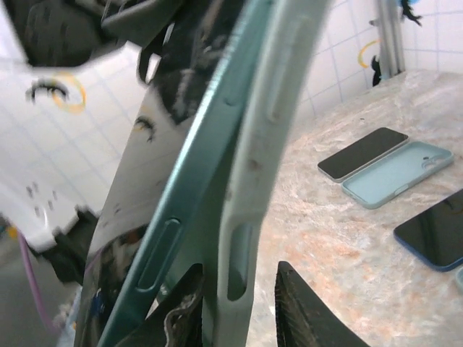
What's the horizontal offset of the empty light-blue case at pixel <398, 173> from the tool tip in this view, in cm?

Right 23.7 cm

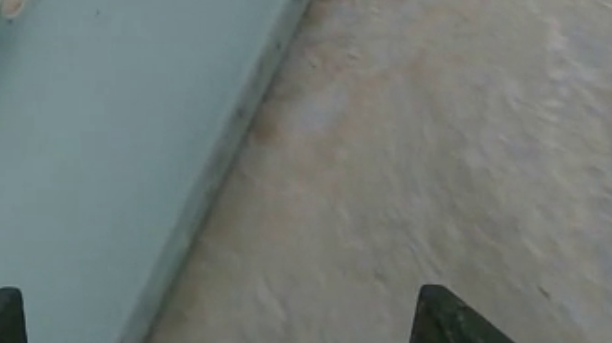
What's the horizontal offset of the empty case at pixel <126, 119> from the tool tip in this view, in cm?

Left 2.1 cm

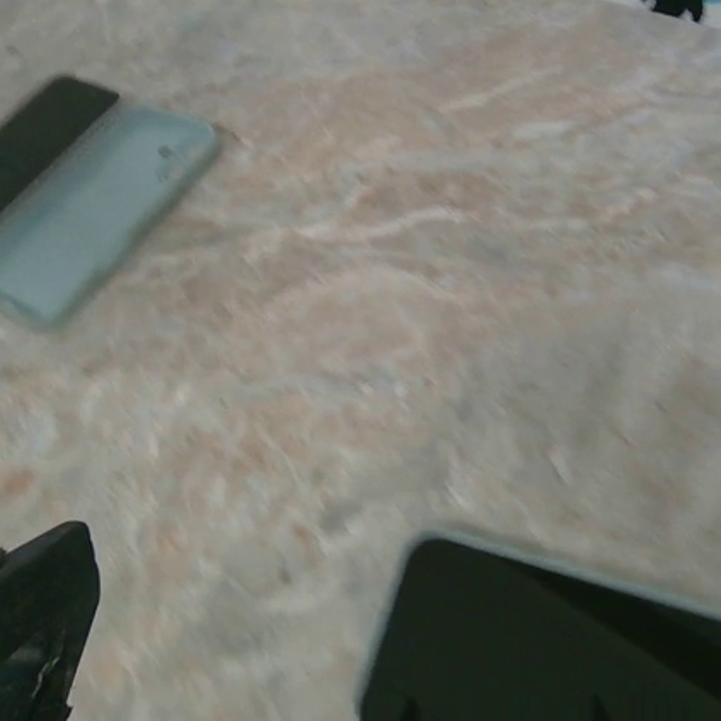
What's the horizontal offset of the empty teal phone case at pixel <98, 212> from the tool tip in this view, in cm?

Left 18.5 cm

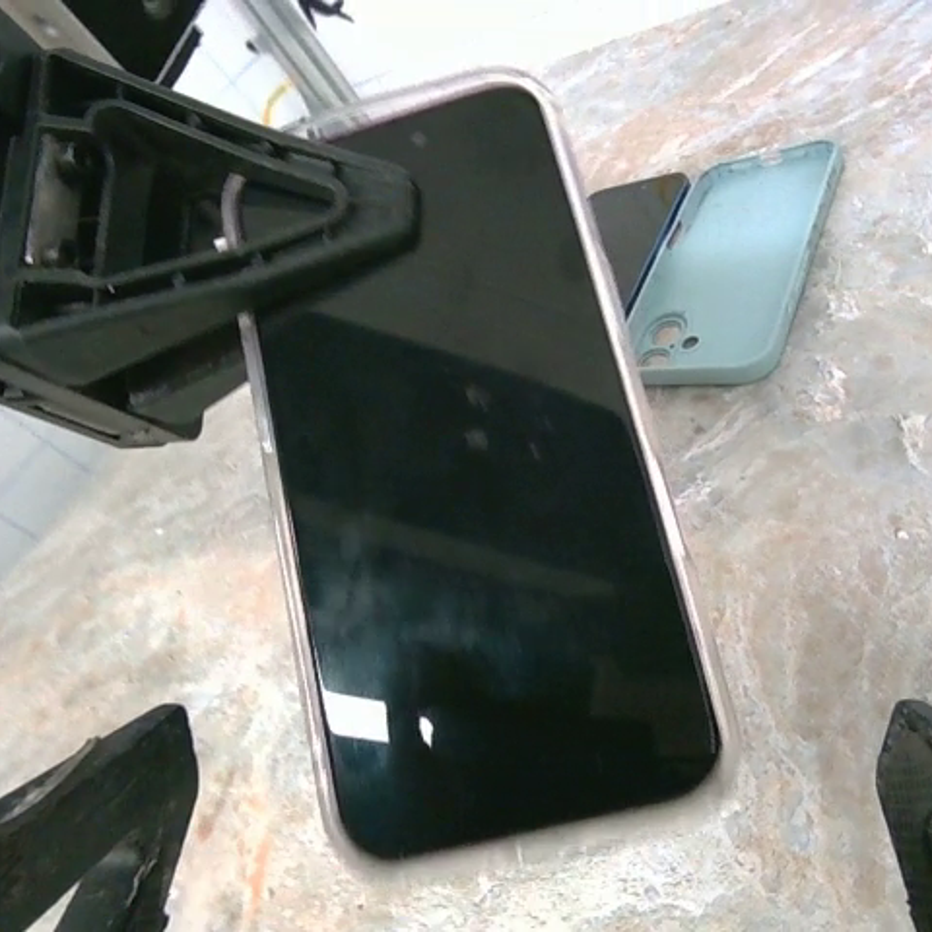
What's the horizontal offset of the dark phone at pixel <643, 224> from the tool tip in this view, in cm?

Right 5.7 cm

